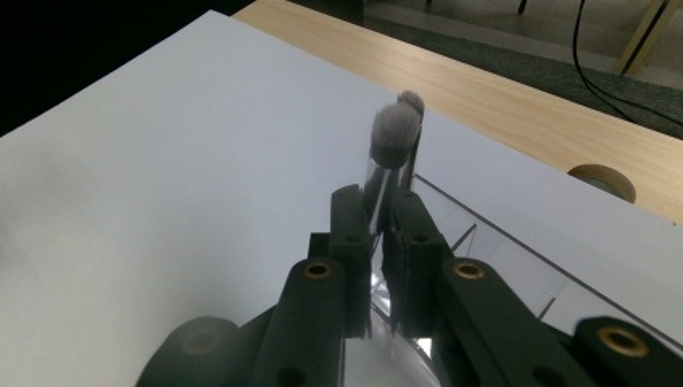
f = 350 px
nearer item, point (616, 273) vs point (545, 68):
point (616, 273)
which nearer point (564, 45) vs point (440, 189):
point (440, 189)
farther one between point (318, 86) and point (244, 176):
point (318, 86)
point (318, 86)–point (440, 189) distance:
18.2 centimetres
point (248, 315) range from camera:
24.8 centimetres
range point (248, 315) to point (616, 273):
24.6 centimetres
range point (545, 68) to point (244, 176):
138.2 centimetres
